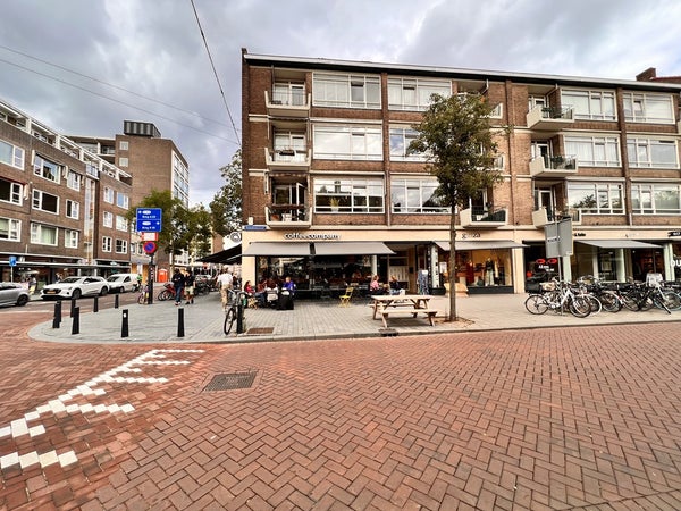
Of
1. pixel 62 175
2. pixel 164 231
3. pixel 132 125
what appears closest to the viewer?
pixel 164 231

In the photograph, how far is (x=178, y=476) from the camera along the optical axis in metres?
2.51

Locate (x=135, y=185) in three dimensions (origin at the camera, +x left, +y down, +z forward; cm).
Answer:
(3873, -1319, 5503)

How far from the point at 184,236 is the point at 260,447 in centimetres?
2580

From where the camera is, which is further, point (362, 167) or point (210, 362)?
point (362, 167)

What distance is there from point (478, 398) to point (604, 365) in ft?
10.3

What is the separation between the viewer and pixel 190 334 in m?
8.38

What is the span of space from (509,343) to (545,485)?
519 cm

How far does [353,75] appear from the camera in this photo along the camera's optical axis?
1872cm

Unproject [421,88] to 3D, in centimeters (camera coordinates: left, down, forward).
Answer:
(-534, -1102, 1916)

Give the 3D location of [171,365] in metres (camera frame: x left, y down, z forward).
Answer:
(3.28, 2.13, 5.67)

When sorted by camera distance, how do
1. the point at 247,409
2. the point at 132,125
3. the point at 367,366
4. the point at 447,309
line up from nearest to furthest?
the point at 247,409 < the point at 367,366 < the point at 447,309 < the point at 132,125

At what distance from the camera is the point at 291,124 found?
1827cm

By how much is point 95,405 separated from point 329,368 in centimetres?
335

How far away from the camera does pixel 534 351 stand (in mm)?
6191

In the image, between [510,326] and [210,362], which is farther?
[510,326]

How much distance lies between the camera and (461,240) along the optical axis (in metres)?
18.5

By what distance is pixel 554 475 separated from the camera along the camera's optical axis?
2.47 meters

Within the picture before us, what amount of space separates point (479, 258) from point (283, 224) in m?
12.8

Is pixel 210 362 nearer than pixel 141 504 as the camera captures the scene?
No

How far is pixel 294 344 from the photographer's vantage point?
7.32 meters

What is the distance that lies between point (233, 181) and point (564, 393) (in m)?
26.0

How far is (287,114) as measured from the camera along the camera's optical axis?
58.7 feet
